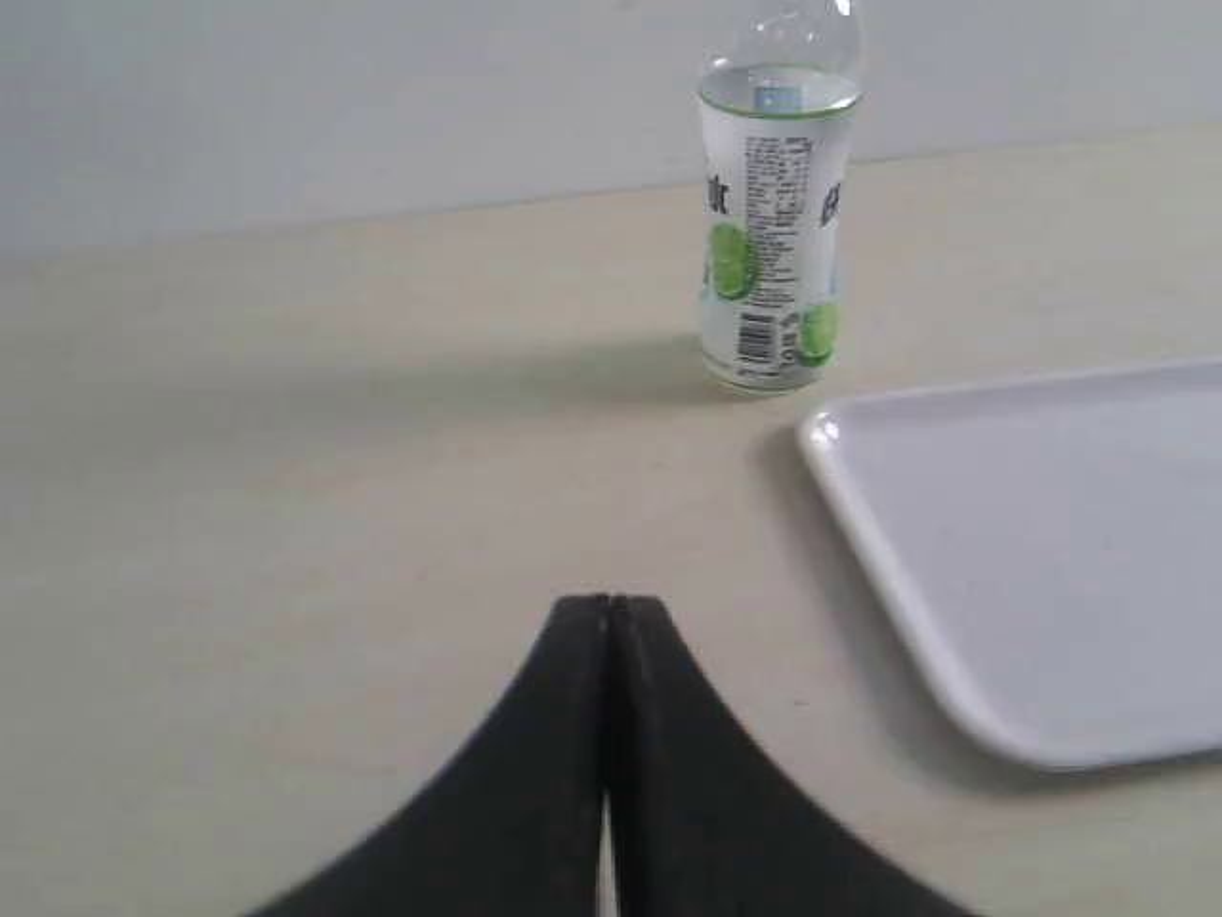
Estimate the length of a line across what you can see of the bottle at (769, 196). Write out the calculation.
Actual span ≈ 5.6 cm
Opposite edges: (707, 196), (841, 196)
Span in pixels = 841 − 707 = 134 px
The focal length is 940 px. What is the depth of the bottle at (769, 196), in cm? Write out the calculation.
Distance from the camera = focal length × actual span ÷ span in pixels = 940 × 5.6 ÷ 134 = 39.3 cm
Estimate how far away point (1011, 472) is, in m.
0.388
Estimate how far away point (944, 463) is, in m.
0.396
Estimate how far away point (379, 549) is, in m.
0.377
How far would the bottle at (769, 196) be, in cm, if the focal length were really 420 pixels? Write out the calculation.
Distance from the camera = focal length × actual span ÷ span in pixels = 420 × 5.6 ÷ 134 = 17.6 cm
